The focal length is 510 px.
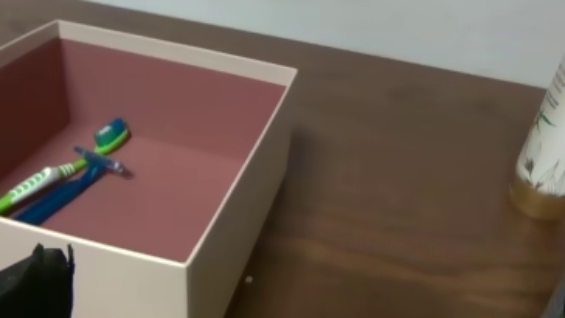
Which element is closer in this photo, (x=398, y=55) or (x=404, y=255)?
(x=404, y=255)

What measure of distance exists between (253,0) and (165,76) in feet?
0.852

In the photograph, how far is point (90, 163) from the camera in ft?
1.240

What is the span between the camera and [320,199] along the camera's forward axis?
379 mm

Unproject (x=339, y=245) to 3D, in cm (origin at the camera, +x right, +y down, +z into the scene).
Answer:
(3.9, 5.7, 34.2)

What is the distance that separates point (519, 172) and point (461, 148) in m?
0.080

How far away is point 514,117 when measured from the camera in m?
0.501

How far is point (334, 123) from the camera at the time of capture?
46.6 cm

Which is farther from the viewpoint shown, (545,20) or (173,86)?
(545,20)

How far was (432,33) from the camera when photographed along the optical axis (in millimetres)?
558

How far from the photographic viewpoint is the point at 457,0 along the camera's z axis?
530mm

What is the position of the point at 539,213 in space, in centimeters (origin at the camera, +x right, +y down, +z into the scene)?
(19.4, 4.1, 37.1)

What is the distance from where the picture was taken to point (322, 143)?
43.8 cm

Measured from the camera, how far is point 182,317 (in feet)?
0.705

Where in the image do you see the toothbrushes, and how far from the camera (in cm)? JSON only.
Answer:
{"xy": [50, 177], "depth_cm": 35.0}

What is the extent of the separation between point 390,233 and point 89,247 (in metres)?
0.213

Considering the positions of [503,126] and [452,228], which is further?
[503,126]

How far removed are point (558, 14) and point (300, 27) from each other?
0.289 metres
